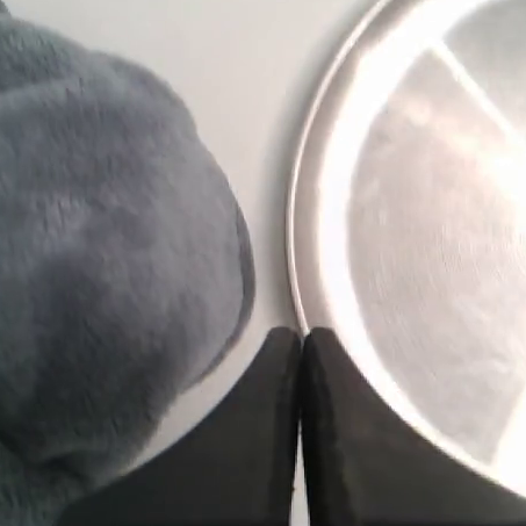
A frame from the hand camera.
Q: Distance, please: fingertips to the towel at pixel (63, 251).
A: about 86 mm
